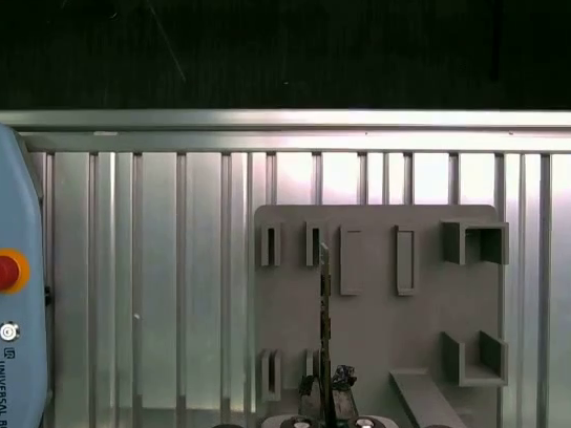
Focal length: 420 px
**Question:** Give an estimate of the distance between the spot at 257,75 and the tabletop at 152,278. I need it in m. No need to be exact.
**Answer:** I'd say 0.88 meters.

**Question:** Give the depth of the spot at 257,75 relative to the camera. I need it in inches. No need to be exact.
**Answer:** Roughly 45 inches.

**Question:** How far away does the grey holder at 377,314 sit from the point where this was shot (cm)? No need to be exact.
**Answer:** Around 35 centimeters.

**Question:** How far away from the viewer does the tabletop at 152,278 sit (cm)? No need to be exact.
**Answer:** Looks like 37 centimeters.

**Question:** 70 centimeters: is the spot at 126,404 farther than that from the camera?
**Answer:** No.

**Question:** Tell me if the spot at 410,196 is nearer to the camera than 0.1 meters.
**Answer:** No.

